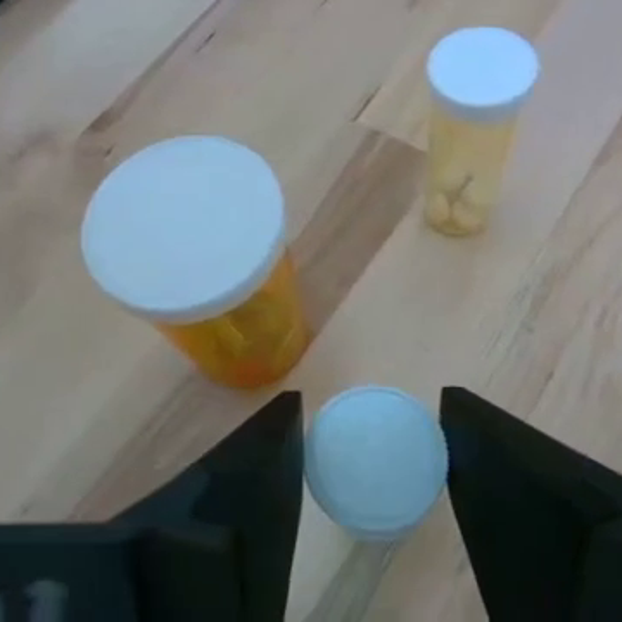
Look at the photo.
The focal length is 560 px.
<question>Jaw opening for the pale round cap at pixel [184, 223] (centimeters)? Use a full sentence.</question>
<answer>A gripper closing on the pale round cap at pixel [184, 223] needs an opening of about 4.5 cm.</answer>
<question>Find the depth of the small pale bottle at pixel [482, 61]. I need it in centimeters. Use a full sentence.</question>
<answer>The z-distance from the camera to the small pale bottle at pixel [482, 61] is 13.5 cm.</answer>
<question>Tell me the distance between the camera and the pale round cap at pixel [184, 223]. I need it in centimeters. Use a full sentence.</question>
<answer>Seen from the camera, the pale round cap at pixel [184, 223] lies at a depth of 12.1 cm.</answer>
